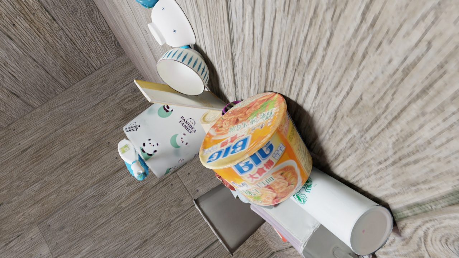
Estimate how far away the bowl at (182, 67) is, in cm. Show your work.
Edges: (156, 70), (208, 70)
Physical span: about 11.5 cm
Apparent span = 208 - 156 = 52 px
Focal length: about 330 px
Depth = focal length * physical span / apparent span = 330 * 11.5 / 52 = 73.0 cm
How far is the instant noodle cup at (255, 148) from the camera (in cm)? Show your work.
Edges: (235, 104), (280, 202)
Physical span: about 16.3 cm
Apparent span = sqrt((280 - 235)^2 + (202 - 104)^2) = 108 px
Depth = focal length * physical span / apparent span = 330 * 16.3 / 108 = 49.8 cm
